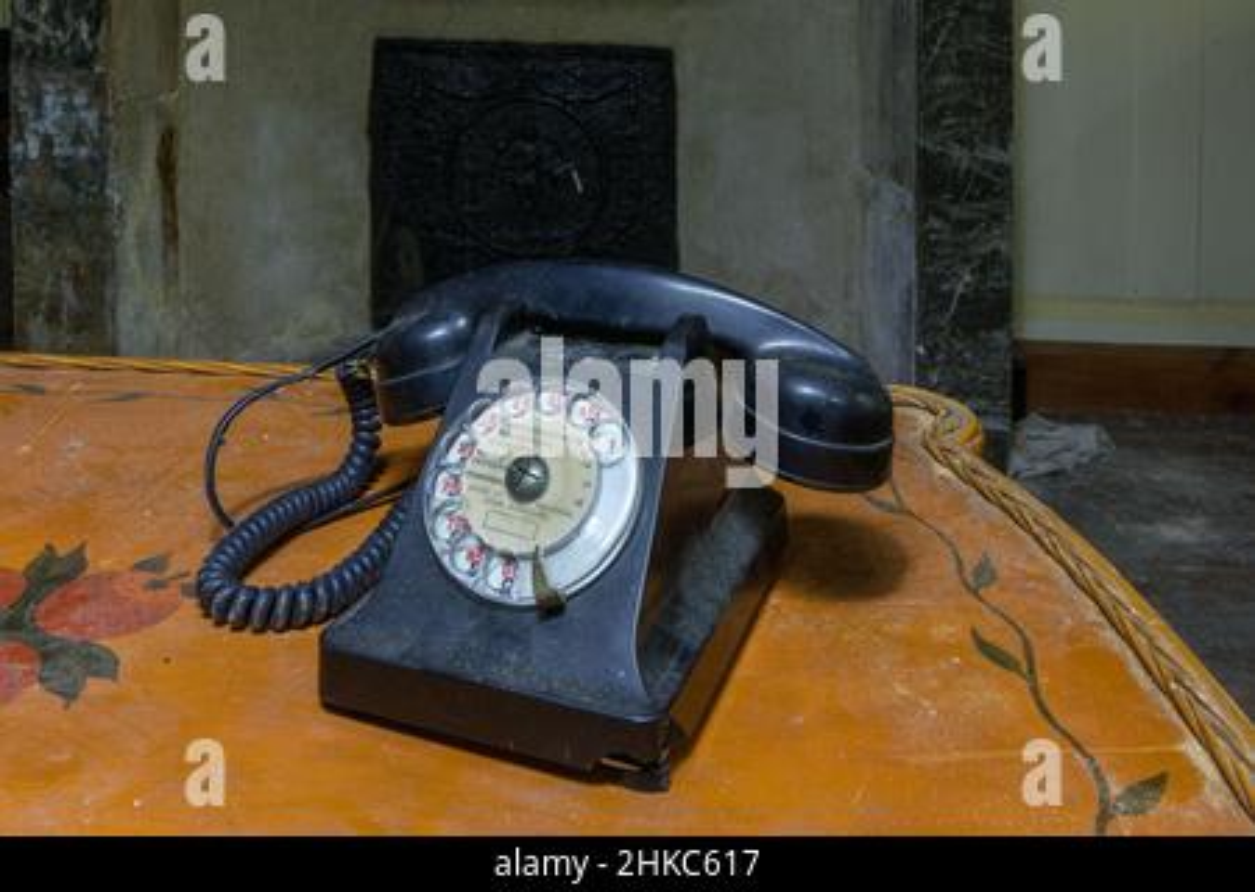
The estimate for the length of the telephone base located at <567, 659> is 161 mm.
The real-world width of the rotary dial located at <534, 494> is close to 82 mm.
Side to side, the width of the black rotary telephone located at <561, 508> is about 206 mm.
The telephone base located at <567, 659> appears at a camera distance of 733 mm.
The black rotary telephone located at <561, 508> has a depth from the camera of 769 mm.
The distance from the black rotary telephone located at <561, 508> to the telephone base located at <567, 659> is 65 mm.
